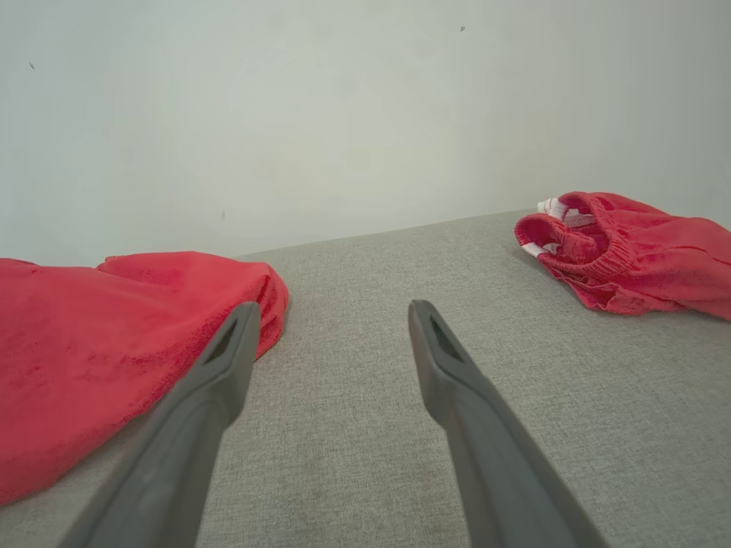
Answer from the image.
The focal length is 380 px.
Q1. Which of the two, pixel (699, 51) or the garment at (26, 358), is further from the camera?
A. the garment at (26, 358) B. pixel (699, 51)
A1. B.

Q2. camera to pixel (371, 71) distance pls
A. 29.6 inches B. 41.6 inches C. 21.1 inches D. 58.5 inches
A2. C.

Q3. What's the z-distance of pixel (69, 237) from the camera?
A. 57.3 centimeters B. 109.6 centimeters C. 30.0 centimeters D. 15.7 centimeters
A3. A.

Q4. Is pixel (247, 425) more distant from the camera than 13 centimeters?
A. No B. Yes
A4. B.

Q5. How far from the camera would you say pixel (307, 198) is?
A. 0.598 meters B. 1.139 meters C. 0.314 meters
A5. A.

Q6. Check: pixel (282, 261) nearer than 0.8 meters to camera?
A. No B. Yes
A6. B.

